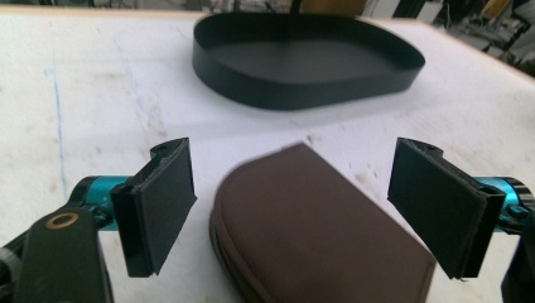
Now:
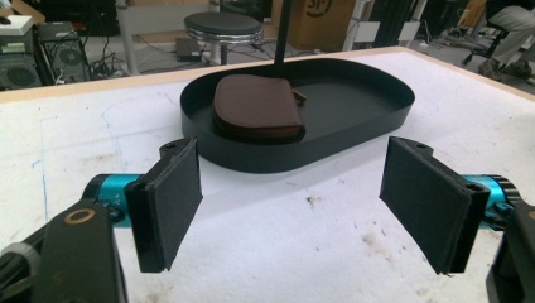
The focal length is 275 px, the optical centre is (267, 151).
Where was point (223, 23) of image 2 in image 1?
out of view
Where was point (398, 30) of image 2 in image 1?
[417, 9]
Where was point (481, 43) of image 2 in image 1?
[501, 35]
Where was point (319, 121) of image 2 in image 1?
[327, 74]
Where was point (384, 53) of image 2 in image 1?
[400, 23]
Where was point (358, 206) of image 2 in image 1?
[355, 150]
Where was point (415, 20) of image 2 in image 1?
[438, 2]
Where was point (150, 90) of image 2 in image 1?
[162, 23]
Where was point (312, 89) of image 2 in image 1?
[324, 44]
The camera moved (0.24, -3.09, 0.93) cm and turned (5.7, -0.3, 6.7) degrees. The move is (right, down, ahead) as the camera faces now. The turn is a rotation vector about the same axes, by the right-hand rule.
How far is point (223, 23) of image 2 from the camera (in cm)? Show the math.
In image 1: out of view, so can't triangulate
Depth by eye ~ 108.3 cm
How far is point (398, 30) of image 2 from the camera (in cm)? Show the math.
In image 1: (417, 9)
Lens distortion: small
With the camera's turn undone = (417, 9) rotated by (-5.7, 0.3, -6.7) degrees = (396, 26)
Shift in y = 26 - 30 = -4 px, too small to triangulate
Depth by eye ~ 133.9 cm
